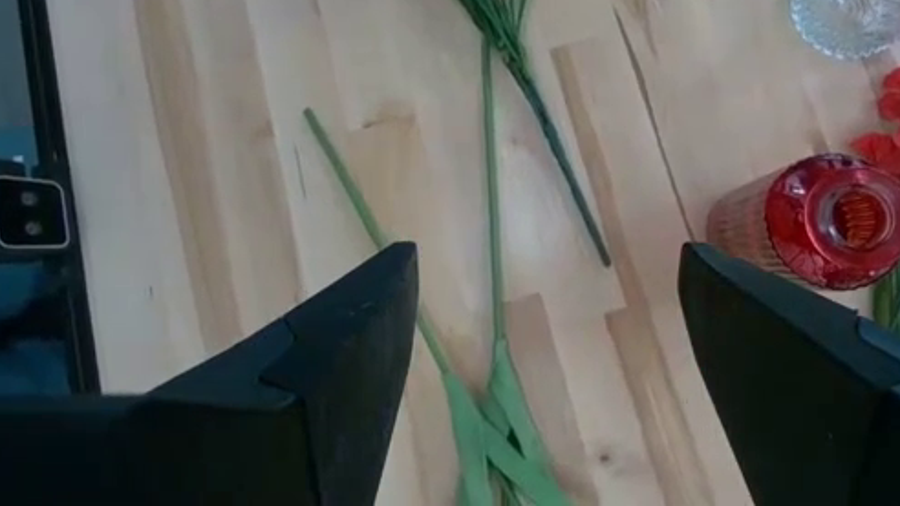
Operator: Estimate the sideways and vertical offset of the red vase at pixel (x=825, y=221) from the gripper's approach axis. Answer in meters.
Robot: 0.097 to the right, 0.031 down
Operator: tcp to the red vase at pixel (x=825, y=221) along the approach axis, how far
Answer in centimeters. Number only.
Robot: 8.7
